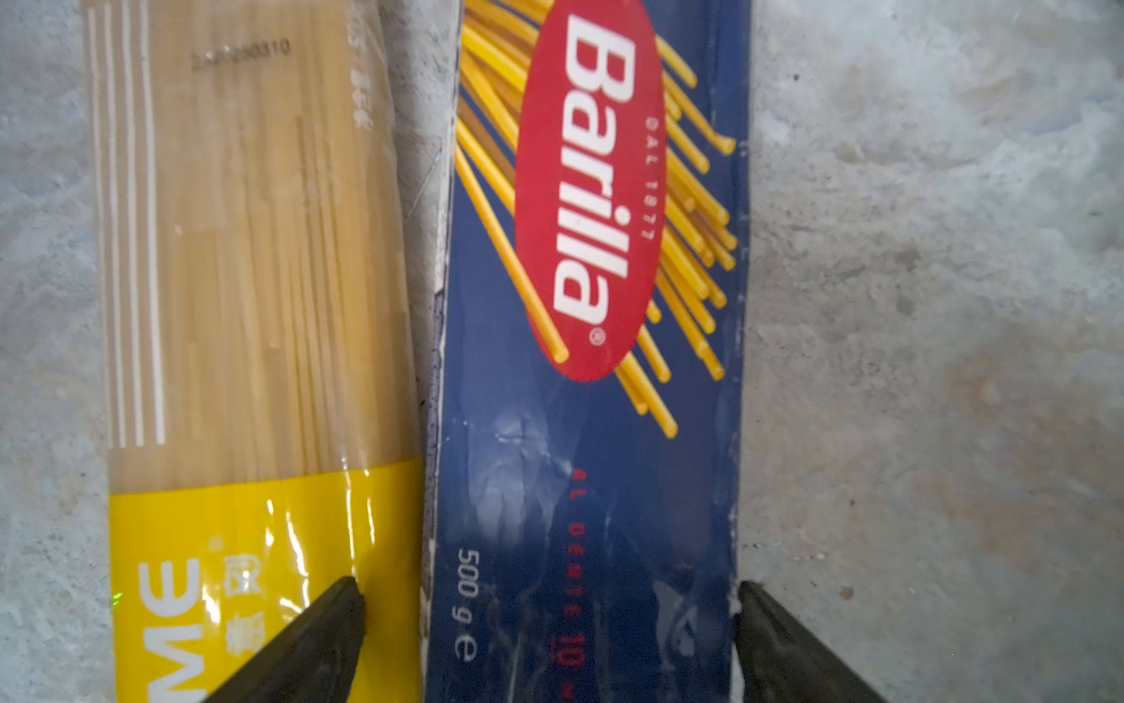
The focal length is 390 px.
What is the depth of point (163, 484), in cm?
10.3
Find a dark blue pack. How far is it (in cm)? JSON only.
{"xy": [587, 403], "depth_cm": 8.9}
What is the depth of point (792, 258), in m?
0.124
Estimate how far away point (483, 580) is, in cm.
8.7
